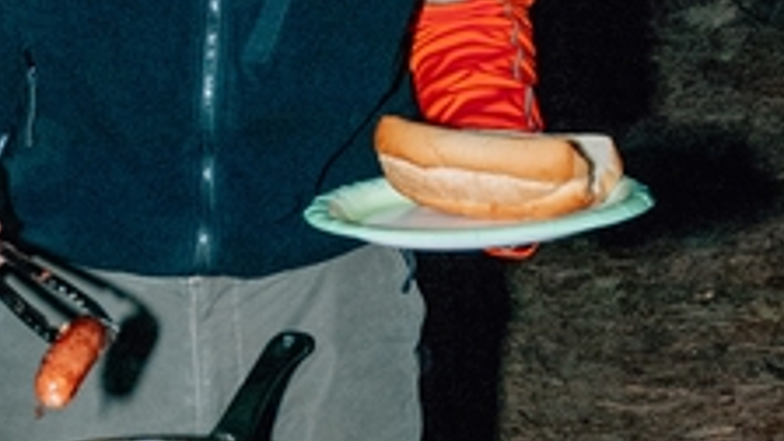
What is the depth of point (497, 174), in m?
2.754
